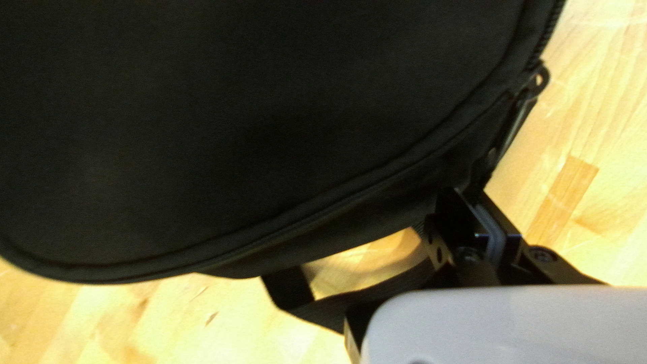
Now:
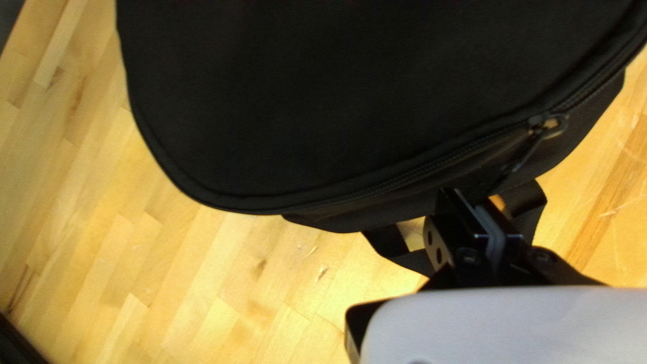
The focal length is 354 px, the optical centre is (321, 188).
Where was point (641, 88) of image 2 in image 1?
[571, 124]
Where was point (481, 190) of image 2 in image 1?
moved
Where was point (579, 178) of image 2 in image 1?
hidden
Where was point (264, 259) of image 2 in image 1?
[146, 297]
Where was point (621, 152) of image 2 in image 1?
[545, 198]
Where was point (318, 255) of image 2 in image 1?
[207, 296]
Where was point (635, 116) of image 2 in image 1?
[562, 157]
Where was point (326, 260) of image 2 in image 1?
[215, 303]
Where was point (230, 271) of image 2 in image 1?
[107, 310]
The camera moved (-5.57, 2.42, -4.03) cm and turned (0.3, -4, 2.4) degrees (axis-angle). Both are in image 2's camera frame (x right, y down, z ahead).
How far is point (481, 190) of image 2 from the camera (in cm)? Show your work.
Same point in image 1: it moved, so can't triangulate
Depth by eye ≈ 14.2 cm
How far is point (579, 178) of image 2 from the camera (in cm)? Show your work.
Same point in image 1: hidden, so can't triangulate
Depth by eye ≈ 23.6 cm
